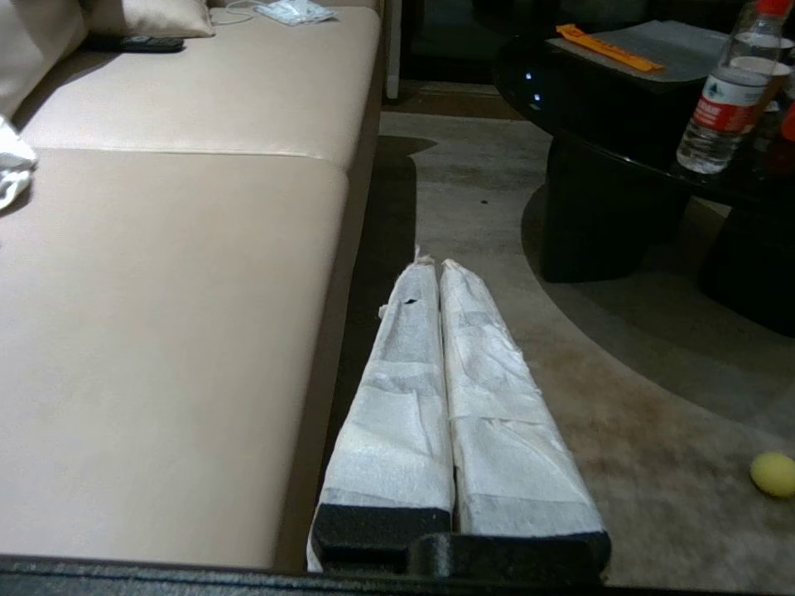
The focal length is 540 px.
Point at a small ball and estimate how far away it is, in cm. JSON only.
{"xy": [776, 475], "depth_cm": 83.3}
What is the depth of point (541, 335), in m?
1.114
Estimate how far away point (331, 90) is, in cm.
92.9
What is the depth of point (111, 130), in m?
0.793
